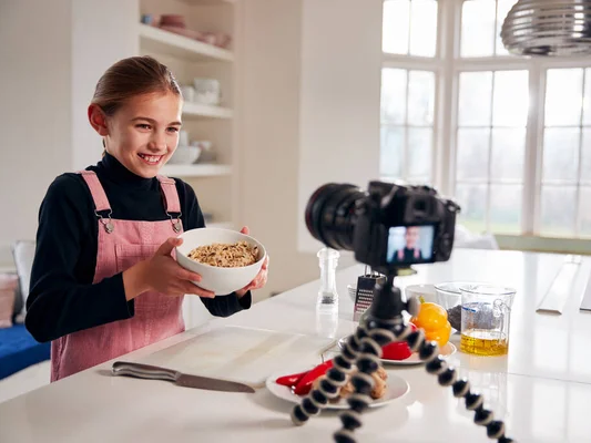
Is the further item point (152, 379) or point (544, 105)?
point (544, 105)

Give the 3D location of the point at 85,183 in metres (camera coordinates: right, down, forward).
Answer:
(-0.45, -0.08, 1.45)

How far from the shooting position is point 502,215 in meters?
5.52

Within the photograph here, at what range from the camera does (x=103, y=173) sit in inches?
59.2

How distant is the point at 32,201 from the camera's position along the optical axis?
3.31m

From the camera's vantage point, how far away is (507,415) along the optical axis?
99 centimetres

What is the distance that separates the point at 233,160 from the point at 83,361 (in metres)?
3.54

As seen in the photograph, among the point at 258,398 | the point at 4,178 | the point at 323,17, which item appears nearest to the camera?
the point at 258,398

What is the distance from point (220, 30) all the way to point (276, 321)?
12.0 feet

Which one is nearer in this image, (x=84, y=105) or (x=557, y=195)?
(x=84, y=105)

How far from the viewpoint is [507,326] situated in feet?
4.42

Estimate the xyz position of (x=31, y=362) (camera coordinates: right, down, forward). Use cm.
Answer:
(-106, 57, 273)

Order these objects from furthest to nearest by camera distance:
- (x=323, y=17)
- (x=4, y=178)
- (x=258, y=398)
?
(x=323, y=17) > (x=4, y=178) > (x=258, y=398)

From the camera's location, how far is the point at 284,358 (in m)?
1.22

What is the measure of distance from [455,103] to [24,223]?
360cm

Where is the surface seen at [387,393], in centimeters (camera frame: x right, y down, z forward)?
(14, 26, 103)

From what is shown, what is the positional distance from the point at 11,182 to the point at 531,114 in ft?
12.8

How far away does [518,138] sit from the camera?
5.45 meters

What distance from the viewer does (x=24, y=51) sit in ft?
10.7

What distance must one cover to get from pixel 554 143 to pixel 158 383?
16.1 ft

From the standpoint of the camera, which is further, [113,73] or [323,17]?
[323,17]

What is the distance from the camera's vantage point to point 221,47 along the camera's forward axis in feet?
15.5

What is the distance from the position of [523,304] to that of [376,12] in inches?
138
